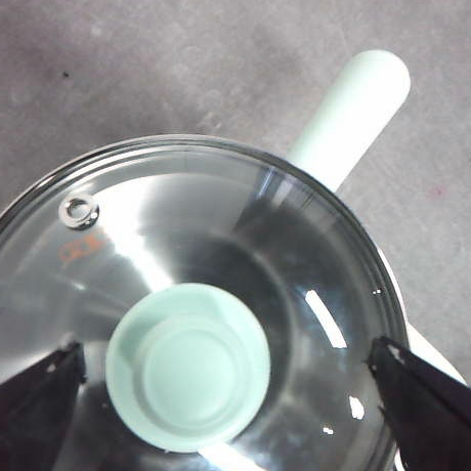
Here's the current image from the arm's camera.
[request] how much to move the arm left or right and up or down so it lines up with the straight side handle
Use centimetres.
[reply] right 5.1 cm, up 5.0 cm
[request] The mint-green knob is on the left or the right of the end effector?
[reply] left
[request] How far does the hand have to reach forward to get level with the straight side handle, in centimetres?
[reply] 10.3 cm
